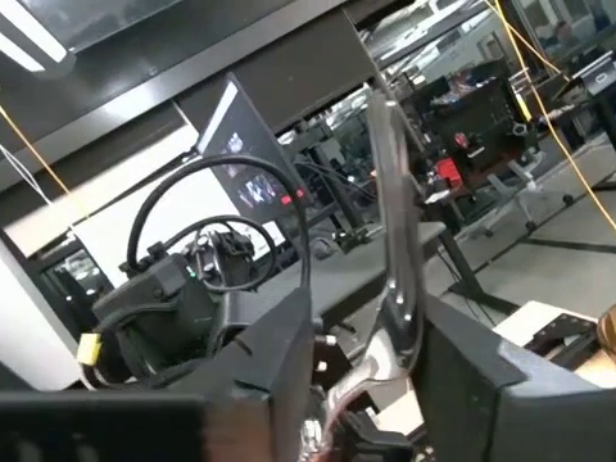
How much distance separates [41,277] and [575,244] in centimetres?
373.2

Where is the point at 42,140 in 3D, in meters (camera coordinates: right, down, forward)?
(-1.830, -0.625, 2.924)

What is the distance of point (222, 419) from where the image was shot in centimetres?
3.7

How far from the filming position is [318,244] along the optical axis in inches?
52.24

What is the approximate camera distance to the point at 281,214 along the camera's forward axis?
1061 mm

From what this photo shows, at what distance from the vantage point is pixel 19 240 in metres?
3.04

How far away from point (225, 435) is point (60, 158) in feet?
11.26

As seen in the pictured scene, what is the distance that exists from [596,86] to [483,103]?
89.1 centimetres

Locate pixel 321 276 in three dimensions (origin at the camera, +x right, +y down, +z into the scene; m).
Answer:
(0.037, 0.119, 1.095)

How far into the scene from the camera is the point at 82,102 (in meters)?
2.97

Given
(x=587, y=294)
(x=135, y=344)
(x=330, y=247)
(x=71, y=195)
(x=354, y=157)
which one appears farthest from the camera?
(x=354, y=157)

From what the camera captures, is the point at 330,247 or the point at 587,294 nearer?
the point at 330,247

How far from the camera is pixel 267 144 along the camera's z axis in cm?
91.5

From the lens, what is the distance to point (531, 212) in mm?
3410

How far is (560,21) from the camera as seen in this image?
3.75 meters

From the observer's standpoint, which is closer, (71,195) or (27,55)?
(27,55)

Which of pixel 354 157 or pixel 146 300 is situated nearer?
pixel 146 300

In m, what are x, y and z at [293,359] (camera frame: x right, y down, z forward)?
(-0.002, 0.022, 0.072)

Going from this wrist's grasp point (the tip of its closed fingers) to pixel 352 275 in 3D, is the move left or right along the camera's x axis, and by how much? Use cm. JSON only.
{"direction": "right", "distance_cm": 9.0}

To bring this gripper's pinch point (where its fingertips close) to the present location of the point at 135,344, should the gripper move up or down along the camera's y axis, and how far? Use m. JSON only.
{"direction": "down", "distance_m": 0.054}

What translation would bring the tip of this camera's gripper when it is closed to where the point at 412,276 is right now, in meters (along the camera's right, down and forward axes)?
(0.007, -0.009, -0.024)

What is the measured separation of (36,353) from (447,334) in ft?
11.43

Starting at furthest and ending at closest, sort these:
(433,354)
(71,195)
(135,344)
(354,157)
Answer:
(354,157), (71,195), (135,344), (433,354)

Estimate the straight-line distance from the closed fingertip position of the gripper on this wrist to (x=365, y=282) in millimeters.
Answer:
794

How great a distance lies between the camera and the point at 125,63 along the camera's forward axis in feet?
9.90

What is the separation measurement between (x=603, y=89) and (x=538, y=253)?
109.7 cm

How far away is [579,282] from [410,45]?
2382 mm
